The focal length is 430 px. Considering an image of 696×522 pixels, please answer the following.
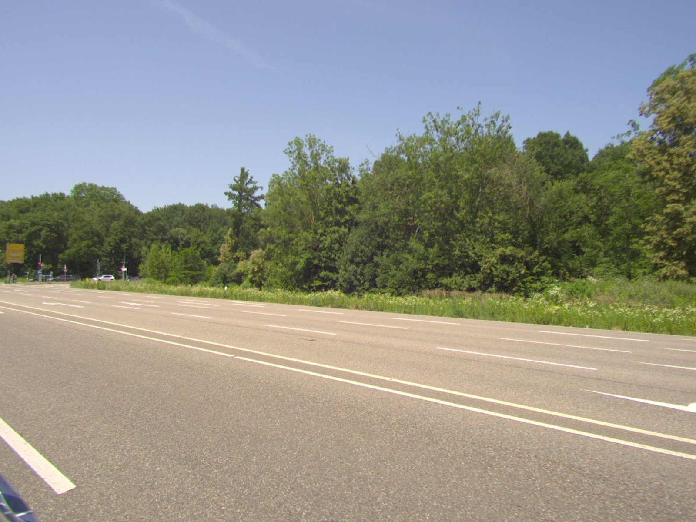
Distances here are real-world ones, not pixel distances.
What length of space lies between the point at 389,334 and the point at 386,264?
2341 cm

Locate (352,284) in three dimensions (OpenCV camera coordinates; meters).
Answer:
(0.34, 1.97, 38.06)

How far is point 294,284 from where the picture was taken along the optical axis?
43.6 metres

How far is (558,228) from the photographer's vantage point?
33.8 m

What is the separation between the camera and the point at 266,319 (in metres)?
16.4

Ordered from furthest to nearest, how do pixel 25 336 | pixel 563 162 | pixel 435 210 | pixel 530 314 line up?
1. pixel 563 162
2. pixel 435 210
3. pixel 530 314
4. pixel 25 336

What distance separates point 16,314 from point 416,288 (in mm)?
25532

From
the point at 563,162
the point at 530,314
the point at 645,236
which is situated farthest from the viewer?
the point at 563,162

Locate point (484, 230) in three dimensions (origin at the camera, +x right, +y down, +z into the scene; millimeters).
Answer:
(10481, -2320, 33858)

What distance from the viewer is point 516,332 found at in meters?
14.8

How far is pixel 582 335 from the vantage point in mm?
14595

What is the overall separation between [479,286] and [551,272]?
4705mm

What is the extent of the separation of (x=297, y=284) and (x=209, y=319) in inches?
1142

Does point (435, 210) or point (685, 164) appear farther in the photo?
point (435, 210)

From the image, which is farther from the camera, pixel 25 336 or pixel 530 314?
pixel 530 314

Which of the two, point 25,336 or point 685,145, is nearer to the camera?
point 25,336

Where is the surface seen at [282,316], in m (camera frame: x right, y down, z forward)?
(-2.89, 2.36, 18.95)

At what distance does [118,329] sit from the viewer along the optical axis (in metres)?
11.2

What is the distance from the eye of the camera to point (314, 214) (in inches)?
1699

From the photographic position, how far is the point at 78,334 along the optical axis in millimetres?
10126

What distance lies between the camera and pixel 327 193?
4158 cm

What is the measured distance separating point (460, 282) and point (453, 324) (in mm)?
15344

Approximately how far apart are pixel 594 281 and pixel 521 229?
28.0 feet
